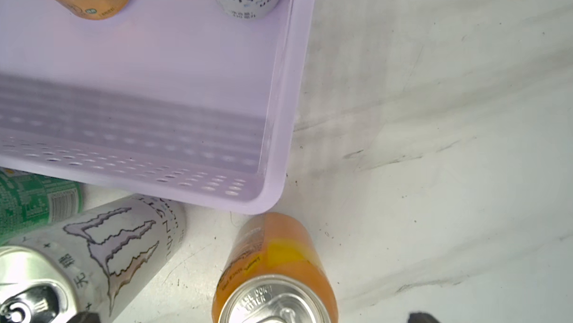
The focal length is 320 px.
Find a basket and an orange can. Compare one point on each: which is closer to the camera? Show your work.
Basket: pixel (150, 100), depth ≈ 26.6 cm
Orange can: pixel (276, 303), depth ≈ 14.9 cm
Depths: 14.9 < 26.6
Answer: orange can
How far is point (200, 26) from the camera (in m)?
0.262
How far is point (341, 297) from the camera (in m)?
0.258
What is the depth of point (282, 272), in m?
0.151
